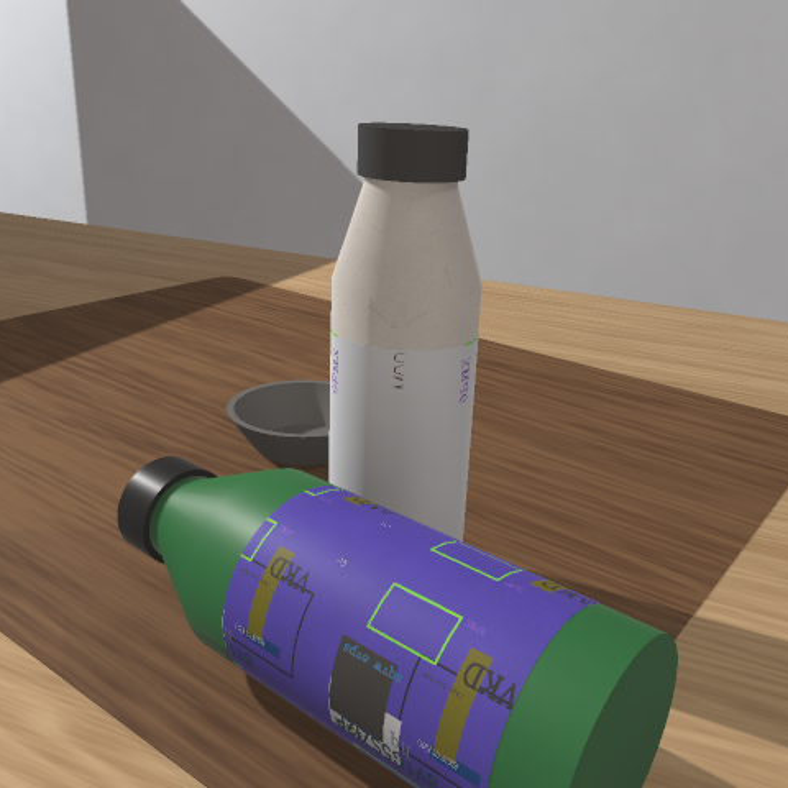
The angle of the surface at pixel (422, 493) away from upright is 0°.
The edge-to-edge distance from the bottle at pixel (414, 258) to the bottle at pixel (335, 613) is 0.4 cm.
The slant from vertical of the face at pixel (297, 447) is 33°.
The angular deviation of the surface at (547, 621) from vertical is 82°.
